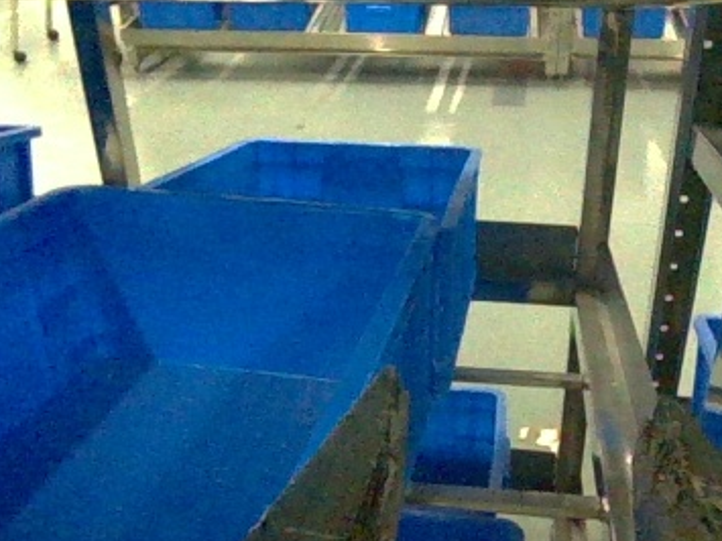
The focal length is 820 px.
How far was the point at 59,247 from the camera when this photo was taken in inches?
27.19

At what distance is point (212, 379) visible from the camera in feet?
2.349

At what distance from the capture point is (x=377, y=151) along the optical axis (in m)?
1.021

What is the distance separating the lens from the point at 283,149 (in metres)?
1.058

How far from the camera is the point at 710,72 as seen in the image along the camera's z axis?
86.7cm

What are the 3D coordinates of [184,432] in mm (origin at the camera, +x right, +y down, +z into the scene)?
(-137, 126, 652)

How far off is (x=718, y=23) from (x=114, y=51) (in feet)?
2.513

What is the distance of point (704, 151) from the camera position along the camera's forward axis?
0.776m

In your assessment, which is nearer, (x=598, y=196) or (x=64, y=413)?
(x=64, y=413)

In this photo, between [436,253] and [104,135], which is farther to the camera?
[104,135]

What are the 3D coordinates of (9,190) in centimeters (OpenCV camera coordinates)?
(-48.6, -11.2, 117.1)

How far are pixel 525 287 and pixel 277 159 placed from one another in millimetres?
357

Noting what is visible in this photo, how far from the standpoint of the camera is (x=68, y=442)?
25.18 inches

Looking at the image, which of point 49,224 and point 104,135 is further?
point 104,135

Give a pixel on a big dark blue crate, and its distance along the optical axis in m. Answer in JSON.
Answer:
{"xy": [72, 391], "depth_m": 0.699}

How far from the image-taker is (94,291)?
724 millimetres

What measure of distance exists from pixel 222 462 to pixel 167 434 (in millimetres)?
59

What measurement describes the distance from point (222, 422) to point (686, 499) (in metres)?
0.609
